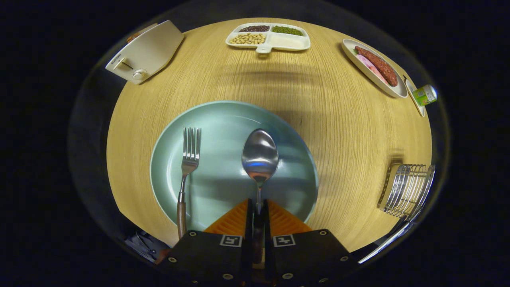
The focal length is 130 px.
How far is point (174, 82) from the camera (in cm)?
18.4
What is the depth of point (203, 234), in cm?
6.3
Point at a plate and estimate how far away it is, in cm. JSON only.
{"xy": [220, 185], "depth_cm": 16.0}
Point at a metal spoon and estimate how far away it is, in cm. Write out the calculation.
Pixel: (259, 158)
Edges: (248, 175), (277, 166)
Size in the image = sqrt((277 - 248)**2 + (175 - 166)**2) = 30 px
Real size ~ 3.5 cm
Distance from the camera = focal length * real size / size in the image = 130 * 3.5 / 30 = 15.2 cm
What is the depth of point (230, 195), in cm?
15.9
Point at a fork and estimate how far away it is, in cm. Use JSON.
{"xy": [190, 144], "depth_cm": 15.9}
